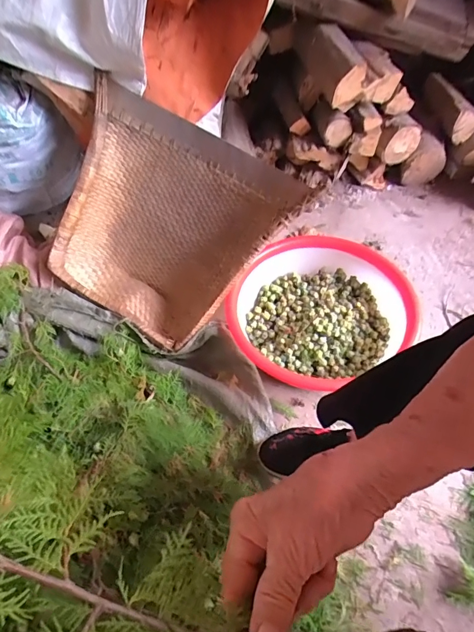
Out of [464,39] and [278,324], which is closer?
[278,324]

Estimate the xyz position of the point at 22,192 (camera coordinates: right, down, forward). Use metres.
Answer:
(-0.522, -0.299, 0.982)

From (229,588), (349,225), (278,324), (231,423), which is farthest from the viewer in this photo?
(349,225)

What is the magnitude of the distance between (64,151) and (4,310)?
0.416 metres

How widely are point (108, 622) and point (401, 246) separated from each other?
98.4 cm

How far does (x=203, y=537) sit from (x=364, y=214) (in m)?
0.851

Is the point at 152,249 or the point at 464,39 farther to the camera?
the point at 464,39

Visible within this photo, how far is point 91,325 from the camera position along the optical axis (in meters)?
0.835

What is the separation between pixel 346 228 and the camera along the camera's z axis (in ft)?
3.466

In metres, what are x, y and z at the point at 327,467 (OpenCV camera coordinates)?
(0.057, 0.095, 0.254)

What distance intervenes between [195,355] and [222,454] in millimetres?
203

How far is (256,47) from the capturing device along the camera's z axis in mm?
1026

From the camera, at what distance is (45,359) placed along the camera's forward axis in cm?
82.0

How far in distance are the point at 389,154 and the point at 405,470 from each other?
102.0 centimetres

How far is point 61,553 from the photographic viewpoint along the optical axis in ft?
0.763

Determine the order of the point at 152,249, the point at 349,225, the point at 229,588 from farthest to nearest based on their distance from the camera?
the point at 349,225 > the point at 152,249 > the point at 229,588

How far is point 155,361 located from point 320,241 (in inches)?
17.01

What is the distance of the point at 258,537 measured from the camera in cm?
25.1

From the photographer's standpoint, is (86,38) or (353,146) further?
(353,146)

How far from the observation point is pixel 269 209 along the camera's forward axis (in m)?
0.763

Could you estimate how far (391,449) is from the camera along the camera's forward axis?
25.5 centimetres

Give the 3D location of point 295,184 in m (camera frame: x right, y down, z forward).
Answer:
(0.103, -0.231, 0.713)

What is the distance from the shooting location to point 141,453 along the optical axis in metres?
0.665
